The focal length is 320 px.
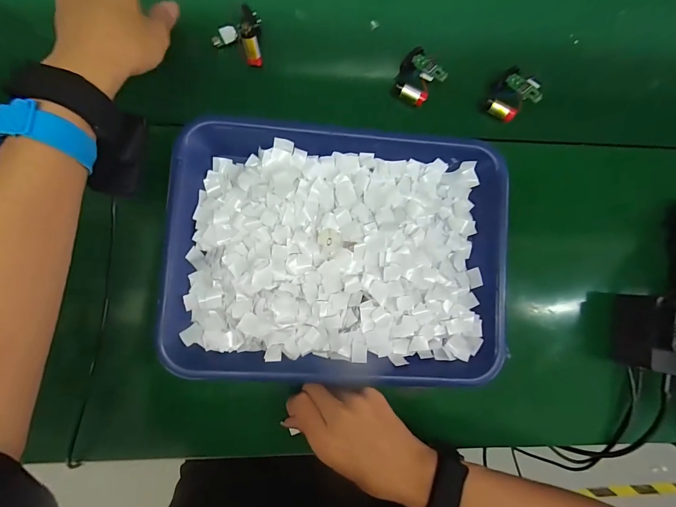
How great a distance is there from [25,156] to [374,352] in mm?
305

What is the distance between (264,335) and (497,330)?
23.4 cm

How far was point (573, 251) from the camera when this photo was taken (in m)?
0.69

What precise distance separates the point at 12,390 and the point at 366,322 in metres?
0.26

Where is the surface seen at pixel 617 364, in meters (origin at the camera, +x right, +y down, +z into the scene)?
(0.316, 0.126, 0.367)

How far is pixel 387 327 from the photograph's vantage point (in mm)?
328

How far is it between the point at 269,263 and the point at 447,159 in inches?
8.62

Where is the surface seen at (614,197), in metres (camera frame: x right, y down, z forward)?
(0.497, -0.101, 0.584)

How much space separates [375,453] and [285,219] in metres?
0.23

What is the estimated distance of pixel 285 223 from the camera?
0.33 m

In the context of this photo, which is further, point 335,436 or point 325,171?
point 325,171

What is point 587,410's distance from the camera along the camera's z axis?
15.55 inches

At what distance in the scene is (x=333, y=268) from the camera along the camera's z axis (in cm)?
33.0

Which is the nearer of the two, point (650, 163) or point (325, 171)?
point (325, 171)

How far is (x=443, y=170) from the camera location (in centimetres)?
35.4

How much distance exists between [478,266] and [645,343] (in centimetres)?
18.7

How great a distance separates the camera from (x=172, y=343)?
0.993 feet

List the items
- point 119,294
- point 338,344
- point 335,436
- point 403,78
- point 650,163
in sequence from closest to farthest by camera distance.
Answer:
point 335,436 → point 338,344 → point 403,78 → point 119,294 → point 650,163

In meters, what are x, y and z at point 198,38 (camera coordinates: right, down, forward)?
(-0.170, -0.263, 0.394)

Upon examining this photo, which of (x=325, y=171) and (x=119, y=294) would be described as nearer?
(x=325, y=171)

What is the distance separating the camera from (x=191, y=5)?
1.238 feet

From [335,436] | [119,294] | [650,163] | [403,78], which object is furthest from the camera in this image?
[650,163]

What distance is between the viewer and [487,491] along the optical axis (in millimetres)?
274
